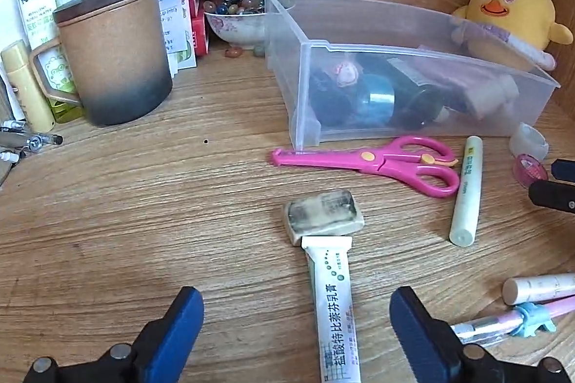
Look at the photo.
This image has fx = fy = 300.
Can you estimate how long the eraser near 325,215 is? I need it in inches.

About 1.6in

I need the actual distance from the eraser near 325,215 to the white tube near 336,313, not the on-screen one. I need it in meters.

About 0.053m

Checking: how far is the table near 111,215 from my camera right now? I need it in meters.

About 0.160m

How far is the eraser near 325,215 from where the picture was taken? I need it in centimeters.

About 15.3cm

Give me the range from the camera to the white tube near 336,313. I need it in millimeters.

About 119mm

